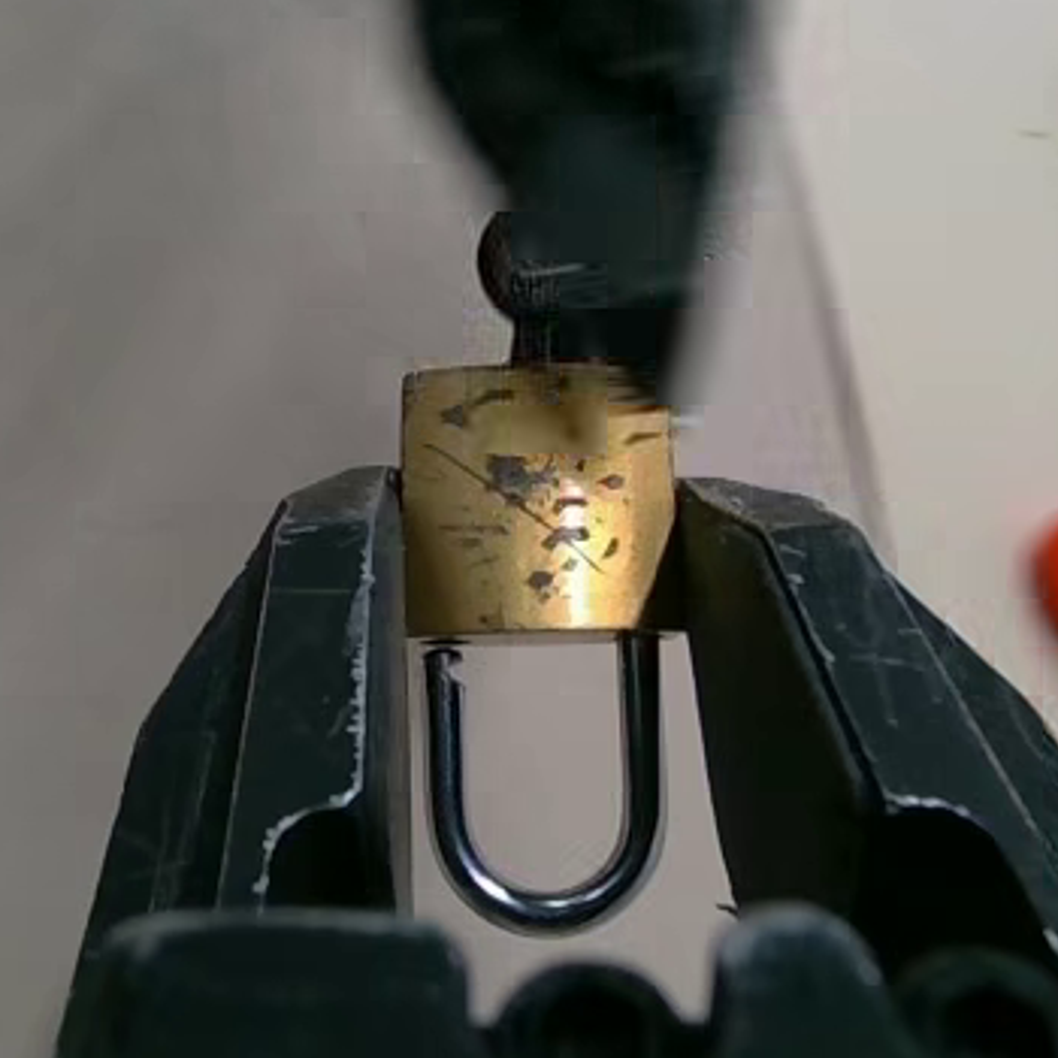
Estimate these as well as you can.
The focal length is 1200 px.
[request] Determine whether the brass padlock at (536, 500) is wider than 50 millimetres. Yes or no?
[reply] no
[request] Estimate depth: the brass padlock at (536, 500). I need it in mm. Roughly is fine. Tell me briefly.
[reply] Roughly 97 millimetres.
